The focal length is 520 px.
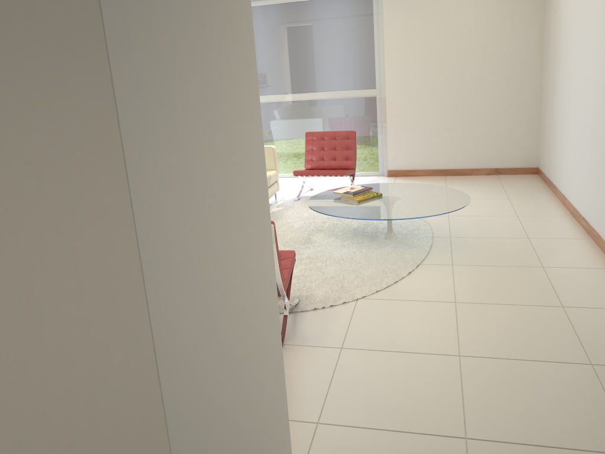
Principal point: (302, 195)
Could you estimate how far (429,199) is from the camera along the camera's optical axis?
4.88m

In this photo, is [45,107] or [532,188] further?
[532,188]

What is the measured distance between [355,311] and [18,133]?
2982 millimetres

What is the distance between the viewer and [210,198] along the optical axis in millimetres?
1349

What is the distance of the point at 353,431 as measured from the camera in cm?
250

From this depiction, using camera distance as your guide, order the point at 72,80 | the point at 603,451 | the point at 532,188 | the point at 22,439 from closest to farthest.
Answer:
1. the point at 72,80
2. the point at 22,439
3. the point at 603,451
4. the point at 532,188

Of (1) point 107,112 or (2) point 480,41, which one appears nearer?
(1) point 107,112

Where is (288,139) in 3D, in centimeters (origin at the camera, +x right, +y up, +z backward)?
(-22, 87, -804)

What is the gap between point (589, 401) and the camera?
259 cm

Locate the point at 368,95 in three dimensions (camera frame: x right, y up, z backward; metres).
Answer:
(0.95, 1.46, -7.57)

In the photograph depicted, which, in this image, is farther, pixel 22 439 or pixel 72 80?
pixel 22 439

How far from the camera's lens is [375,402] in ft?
8.86

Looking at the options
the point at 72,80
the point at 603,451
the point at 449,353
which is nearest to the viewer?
the point at 72,80

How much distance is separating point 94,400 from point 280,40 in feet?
23.2

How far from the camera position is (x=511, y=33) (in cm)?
686

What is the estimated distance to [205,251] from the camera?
1.32 m

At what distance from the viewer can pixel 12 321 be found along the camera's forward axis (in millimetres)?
1152

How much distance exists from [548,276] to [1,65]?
4000mm

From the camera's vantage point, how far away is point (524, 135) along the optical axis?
23.4 feet

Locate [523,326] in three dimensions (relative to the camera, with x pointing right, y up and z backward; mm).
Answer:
(1408, -830, -3329)

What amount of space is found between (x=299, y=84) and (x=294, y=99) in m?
0.23

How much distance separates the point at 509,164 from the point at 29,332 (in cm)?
710

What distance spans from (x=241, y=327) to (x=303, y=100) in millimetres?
6529
